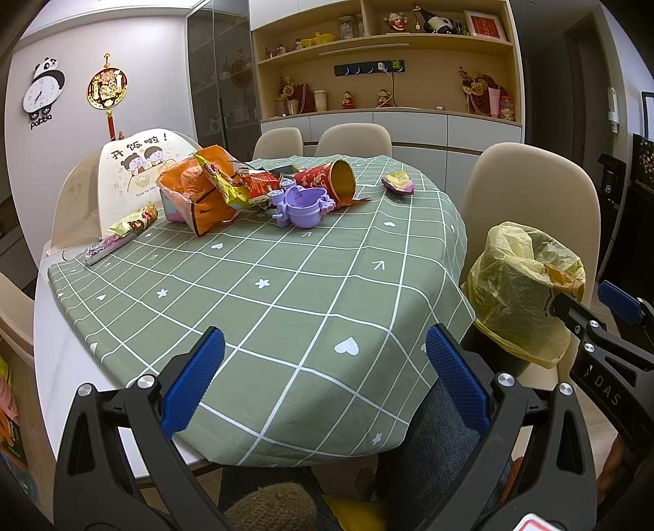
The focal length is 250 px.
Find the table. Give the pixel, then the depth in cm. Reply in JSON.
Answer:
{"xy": [286, 311], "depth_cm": 18.9}

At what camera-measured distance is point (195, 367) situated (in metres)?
0.081

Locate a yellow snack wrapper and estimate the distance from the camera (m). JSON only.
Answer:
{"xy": [229, 184], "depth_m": 0.313}

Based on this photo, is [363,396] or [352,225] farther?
[352,225]

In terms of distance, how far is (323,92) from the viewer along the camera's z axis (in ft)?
4.866

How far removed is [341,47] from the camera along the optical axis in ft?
3.778

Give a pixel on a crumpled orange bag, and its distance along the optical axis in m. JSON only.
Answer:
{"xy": [196, 192], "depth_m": 0.315}

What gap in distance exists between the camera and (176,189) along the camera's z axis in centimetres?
30.0

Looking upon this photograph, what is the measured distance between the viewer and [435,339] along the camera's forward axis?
104 mm

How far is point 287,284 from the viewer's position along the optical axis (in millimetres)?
220

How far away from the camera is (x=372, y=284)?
0.687 feet

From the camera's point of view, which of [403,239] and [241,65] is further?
[241,65]

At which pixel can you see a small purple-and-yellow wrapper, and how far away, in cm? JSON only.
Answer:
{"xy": [399, 182], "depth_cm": 41.4}

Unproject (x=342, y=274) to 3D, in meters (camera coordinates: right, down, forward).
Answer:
(0.016, 0.012, 0.225)

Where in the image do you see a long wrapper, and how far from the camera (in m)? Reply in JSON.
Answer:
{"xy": [133, 221], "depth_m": 0.350}

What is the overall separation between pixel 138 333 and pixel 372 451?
8.89 inches

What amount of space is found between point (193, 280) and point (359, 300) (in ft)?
0.558

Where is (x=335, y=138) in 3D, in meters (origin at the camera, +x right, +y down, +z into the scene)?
(0.056, -0.602, 1.130)

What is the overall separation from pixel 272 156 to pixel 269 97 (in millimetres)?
601

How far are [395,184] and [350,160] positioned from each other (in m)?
0.385

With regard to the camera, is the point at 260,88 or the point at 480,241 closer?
the point at 480,241

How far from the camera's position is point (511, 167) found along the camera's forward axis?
462 millimetres

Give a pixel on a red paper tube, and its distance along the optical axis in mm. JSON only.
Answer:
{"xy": [327, 180], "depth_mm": 331}
